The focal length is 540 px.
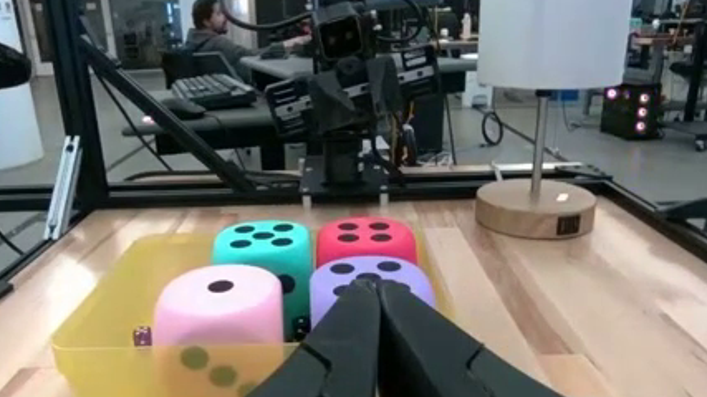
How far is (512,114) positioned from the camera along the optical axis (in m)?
5.493

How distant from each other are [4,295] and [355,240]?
0.360 m

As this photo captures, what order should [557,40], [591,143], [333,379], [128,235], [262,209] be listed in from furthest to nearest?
1. [591,143]
2. [262,209]
3. [128,235]
4. [557,40]
5. [333,379]

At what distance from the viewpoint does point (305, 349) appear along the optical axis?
72 mm

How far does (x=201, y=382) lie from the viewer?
1.055ft

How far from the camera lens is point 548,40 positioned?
55.9 centimetres

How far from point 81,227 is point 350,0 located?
0.447 m

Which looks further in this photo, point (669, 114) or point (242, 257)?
point (669, 114)

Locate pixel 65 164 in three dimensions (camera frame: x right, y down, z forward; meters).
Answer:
(-0.384, -0.045, 0.695)

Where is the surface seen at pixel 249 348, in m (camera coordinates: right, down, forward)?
(-0.062, 0.088, 0.313)

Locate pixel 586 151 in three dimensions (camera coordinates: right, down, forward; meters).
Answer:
(1.833, -0.370, 4.355)

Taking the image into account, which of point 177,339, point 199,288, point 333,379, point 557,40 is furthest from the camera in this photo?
point 557,40

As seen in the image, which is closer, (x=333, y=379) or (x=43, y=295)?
(x=333, y=379)

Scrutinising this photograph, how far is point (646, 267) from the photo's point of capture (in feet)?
1.827

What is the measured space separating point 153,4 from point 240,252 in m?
4.527

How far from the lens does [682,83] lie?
489.3 cm

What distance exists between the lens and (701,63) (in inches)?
172.63

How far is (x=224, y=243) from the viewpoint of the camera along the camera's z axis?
0.418m

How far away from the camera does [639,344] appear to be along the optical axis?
1.402 feet

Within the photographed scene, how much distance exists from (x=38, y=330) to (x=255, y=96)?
2.636 ft

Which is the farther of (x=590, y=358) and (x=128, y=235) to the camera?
(x=128, y=235)

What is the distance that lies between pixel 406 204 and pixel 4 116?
3.259 metres

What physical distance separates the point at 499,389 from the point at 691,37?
5173mm
